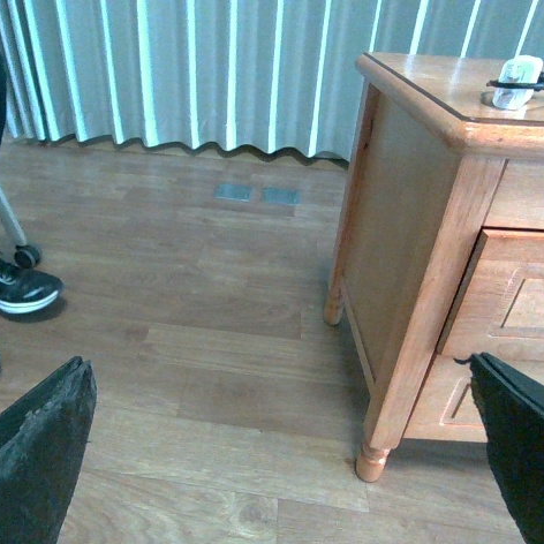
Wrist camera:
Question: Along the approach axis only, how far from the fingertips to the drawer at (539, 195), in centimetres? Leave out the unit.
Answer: 30.4

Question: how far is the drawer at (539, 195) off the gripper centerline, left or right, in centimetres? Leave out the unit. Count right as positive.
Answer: 26.0

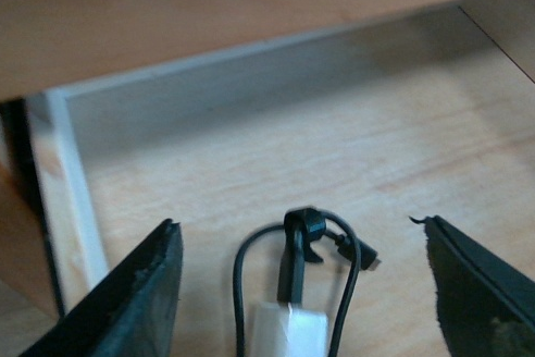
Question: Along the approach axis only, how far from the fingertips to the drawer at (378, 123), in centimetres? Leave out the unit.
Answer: 21.3

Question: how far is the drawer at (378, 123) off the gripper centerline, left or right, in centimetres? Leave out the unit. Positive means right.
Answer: 8.2

